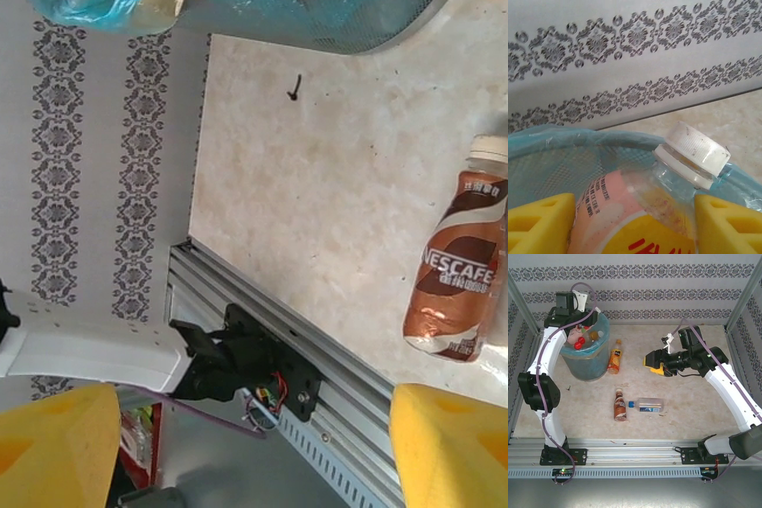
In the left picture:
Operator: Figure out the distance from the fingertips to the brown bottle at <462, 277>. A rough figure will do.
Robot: 271 mm.
